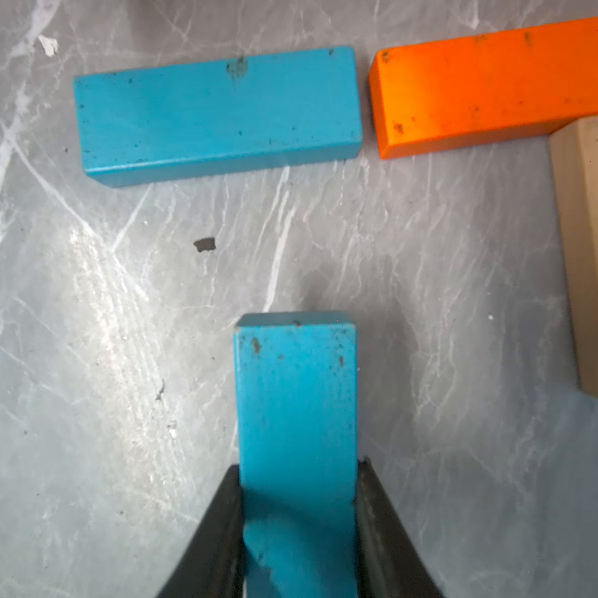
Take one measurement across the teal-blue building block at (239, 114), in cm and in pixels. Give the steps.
Real size ≈ 8.8 cm
Edges: (79, 133), (358, 101)
Size in the image = √((358 - 79)² + (133 - 101)²) = 281 px
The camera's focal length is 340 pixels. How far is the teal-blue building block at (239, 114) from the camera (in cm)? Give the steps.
Depth = focal length × real size / size in the image = 340 × 8.8 / 281 = 10.6 cm
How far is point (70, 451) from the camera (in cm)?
12.1
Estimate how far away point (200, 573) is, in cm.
6.1
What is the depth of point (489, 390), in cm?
12.3
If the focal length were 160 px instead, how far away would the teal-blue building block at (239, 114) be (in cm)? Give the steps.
Depth = focal length × real size / size in the image = 160 × 8.8 / 281 = 5.0 cm
